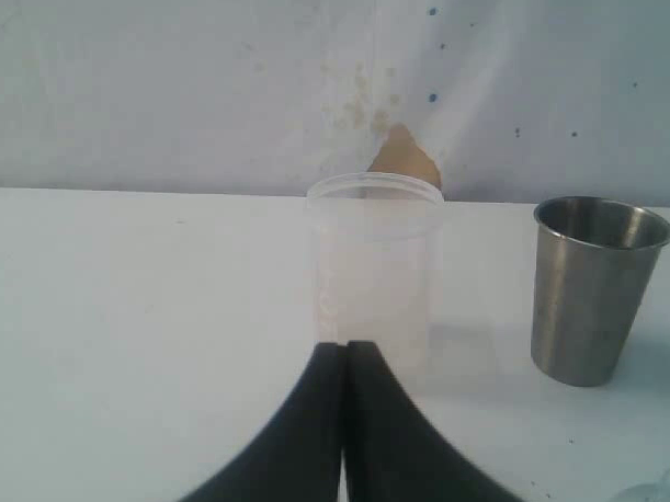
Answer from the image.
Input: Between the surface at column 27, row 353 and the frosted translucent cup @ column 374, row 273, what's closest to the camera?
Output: The frosted translucent cup @ column 374, row 273
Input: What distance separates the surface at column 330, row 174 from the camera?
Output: ~73.5 cm
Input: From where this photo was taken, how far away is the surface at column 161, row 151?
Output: ~72.6 cm
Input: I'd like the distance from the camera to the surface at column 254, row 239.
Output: ~62.2 cm
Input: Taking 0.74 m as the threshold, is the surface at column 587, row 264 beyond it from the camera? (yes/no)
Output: No
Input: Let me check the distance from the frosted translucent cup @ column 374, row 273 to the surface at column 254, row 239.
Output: ~28.5 cm
